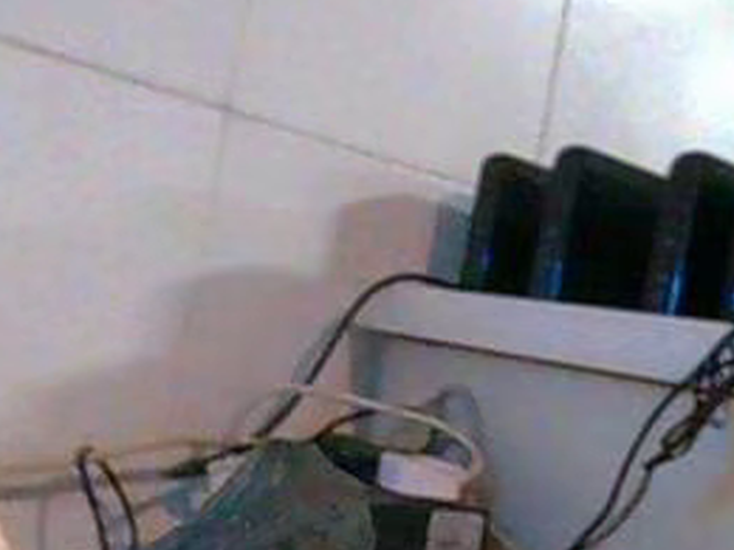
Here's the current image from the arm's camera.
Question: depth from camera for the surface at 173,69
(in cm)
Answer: around 81.8 centimetres

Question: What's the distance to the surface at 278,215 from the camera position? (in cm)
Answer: around 86.0 centimetres

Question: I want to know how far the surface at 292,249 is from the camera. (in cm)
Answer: around 86.5 centimetres

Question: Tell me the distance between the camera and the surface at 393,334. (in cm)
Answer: around 86.2 centimetres

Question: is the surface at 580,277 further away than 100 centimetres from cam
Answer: nope

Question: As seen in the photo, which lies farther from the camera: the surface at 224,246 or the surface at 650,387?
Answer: the surface at 224,246

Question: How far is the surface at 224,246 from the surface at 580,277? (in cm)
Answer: around 25.2 centimetres

